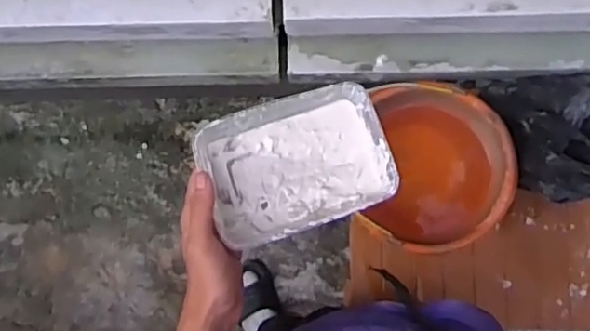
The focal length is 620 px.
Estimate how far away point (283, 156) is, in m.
0.533
